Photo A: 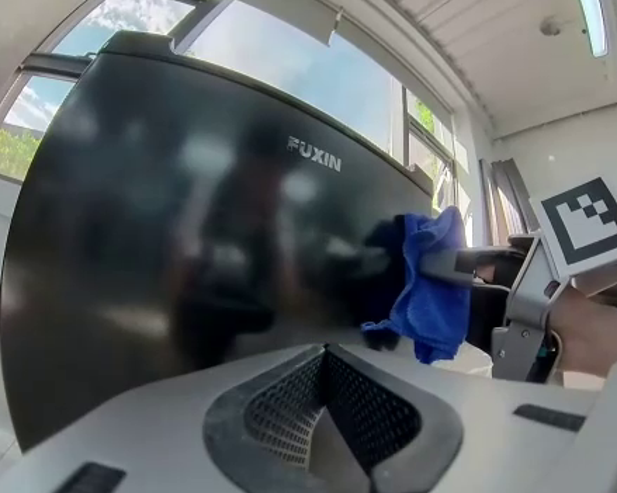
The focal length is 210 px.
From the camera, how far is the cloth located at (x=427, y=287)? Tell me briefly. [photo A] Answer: The depth of the cloth located at (x=427, y=287) is 19.2 cm.
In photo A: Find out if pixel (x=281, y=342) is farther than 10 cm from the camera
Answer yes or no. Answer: Yes.
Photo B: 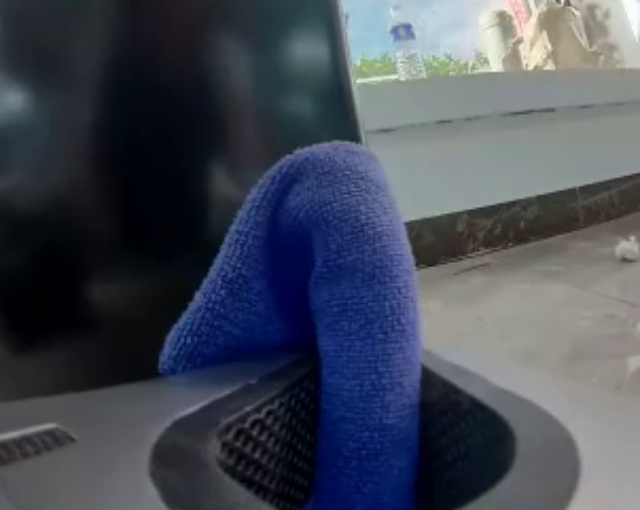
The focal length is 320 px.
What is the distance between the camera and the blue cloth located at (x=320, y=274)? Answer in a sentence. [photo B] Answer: From the look of it, the blue cloth located at (x=320, y=274) is 8.4 cm from the camera.
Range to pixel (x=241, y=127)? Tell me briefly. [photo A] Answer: The range from the camera to pixel (x=241, y=127) is 14.3 cm.
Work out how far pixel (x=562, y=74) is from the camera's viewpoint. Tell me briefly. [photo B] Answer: Measured from the camera, pixel (x=562, y=74) is 52.3 cm away.
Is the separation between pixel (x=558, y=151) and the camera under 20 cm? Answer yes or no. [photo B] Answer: No.
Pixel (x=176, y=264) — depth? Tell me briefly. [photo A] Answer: From the lens, pixel (x=176, y=264) is about 12.3 cm away.
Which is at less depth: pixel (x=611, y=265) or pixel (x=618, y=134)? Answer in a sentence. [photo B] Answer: When pixel (x=611, y=265) and pixel (x=618, y=134) are compared by distance to the camera, the closer is pixel (x=611, y=265).
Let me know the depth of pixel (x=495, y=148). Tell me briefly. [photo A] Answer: Pixel (x=495, y=148) sits 233.3 cm from the camera.
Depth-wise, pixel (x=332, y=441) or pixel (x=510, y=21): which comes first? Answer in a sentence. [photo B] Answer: Looking at pixel (x=332, y=441) and pixel (x=510, y=21), the camera sits closer to pixel (x=332, y=441).
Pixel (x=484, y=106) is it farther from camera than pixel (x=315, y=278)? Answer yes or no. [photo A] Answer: Yes.
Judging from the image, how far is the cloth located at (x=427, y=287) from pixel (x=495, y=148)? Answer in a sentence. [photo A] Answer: The actual distance between the cloth located at (x=427, y=287) and pixel (x=495, y=148) is close to 375.7 cm.
